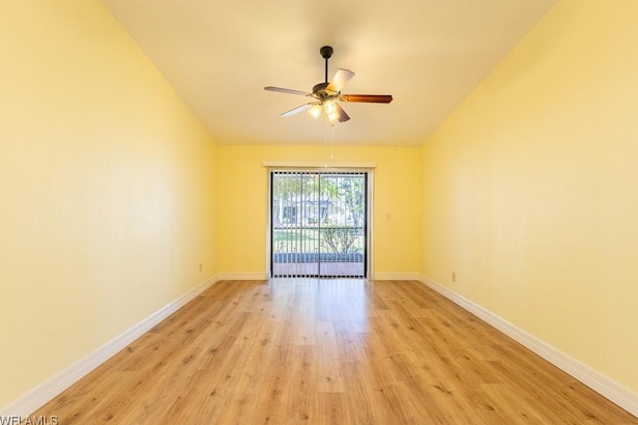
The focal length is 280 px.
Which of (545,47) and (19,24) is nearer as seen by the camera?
(19,24)

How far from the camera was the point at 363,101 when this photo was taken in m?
2.61

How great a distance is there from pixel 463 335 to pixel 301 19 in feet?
10.3

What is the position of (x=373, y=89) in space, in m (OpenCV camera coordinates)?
(0.63, -1.44, 3.30)

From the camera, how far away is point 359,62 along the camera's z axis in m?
2.87

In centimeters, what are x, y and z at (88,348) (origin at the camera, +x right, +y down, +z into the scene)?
(-163, 96, 199)

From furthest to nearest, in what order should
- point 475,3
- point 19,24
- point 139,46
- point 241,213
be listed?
point 241,213
point 139,46
point 475,3
point 19,24

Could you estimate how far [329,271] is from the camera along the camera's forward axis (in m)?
5.24

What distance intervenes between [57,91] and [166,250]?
70.9 inches

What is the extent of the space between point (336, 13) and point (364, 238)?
3.64m

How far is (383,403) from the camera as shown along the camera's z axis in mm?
1645

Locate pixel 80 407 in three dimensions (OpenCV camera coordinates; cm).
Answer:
(-136, 111, 160)

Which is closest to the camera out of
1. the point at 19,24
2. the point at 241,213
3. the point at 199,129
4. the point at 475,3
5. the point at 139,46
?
the point at 19,24

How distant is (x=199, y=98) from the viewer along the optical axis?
352cm

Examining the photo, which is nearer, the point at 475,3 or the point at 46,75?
the point at 46,75

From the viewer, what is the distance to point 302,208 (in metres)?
5.16

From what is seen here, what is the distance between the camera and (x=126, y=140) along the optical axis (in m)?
2.44

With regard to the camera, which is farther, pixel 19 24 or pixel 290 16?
pixel 290 16

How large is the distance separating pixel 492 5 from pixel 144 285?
382cm

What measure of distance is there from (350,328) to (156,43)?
128 inches

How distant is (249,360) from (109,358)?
3.54ft

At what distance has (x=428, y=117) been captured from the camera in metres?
3.98

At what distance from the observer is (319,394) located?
1726 mm
